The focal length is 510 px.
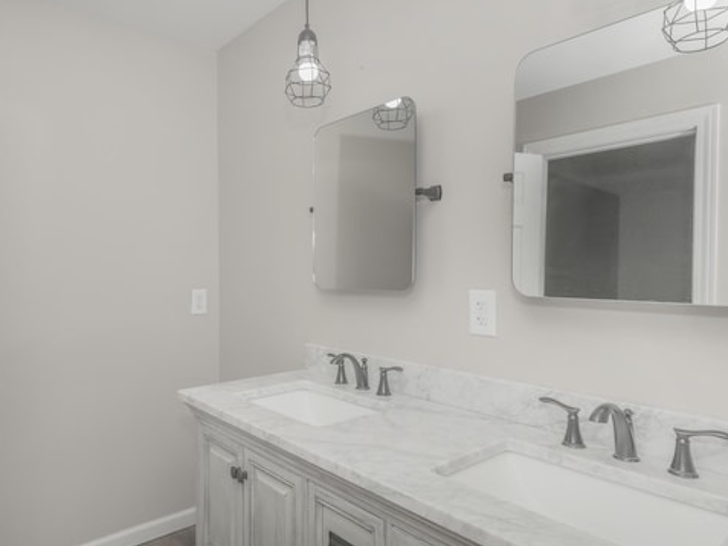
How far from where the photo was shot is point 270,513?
1.37 m

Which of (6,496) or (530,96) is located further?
(6,496)

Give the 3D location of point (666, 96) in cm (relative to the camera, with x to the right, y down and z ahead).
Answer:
(68, -40, 117)

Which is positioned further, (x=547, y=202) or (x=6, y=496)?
(x=6, y=496)

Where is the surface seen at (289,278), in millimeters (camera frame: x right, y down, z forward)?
(-339, 26, 2285)

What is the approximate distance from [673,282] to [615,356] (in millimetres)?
229

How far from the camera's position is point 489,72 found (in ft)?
5.01

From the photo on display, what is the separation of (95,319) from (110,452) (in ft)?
2.12

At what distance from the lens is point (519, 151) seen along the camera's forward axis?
55.8 inches

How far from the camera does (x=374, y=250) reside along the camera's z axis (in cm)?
186

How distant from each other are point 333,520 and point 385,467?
225 mm

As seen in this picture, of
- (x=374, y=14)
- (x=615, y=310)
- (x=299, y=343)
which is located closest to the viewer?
(x=615, y=310)

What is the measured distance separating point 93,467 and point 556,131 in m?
2.41

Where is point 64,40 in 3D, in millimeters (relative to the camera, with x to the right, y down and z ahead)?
(-1329, -1031, 2256)

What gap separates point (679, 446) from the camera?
1063 millimetres

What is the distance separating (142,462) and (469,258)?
197 cm

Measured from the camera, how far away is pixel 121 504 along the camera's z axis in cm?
241

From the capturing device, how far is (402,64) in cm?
179

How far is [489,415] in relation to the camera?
4.84ft

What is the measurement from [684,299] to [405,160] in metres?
0.95

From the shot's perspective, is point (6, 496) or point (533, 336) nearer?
point (533, 336)

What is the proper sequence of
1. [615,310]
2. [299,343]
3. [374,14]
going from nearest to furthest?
[615,310], [374,14], [299,343]

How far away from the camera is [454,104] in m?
1.62
